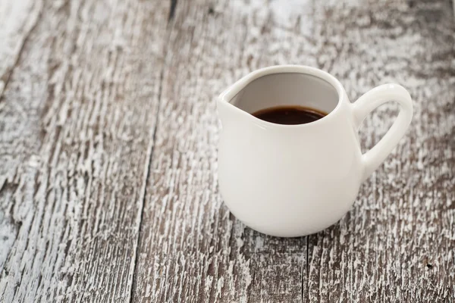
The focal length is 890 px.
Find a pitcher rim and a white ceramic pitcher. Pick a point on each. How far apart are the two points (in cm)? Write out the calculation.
Pitcher rim: pixel (277, 70), depth ≈ 43.2 cm
White ceramic pitcher: pixel (298, 153), depth ≈ 39.7 cm
Offset across the image ≈ 4.1 cm
Depth offset = 43.2 - 39.7 = 3.5 cm
Straight-line distance = sqrt(offset across the image^2 + depth offset^2) = sqrt(4.1^2 + 3.5^2) = 5.4 cm
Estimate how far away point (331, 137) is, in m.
0.40
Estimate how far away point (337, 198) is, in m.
0.41
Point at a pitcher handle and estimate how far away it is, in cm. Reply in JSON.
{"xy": [394, 129], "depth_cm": 42.4}
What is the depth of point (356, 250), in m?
0.43
